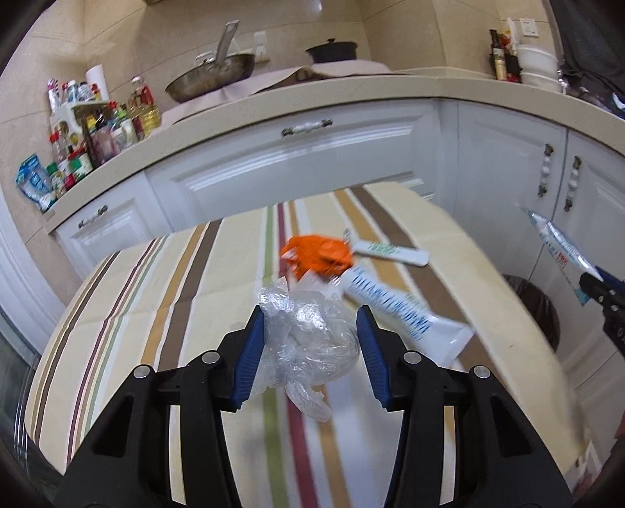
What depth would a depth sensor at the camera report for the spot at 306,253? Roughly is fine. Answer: about 24 cm
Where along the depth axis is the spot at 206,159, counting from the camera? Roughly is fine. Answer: about 47 cm
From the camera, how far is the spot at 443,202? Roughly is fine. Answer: about 72 cm
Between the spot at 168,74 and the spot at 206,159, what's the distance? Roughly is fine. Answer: about 71 cm
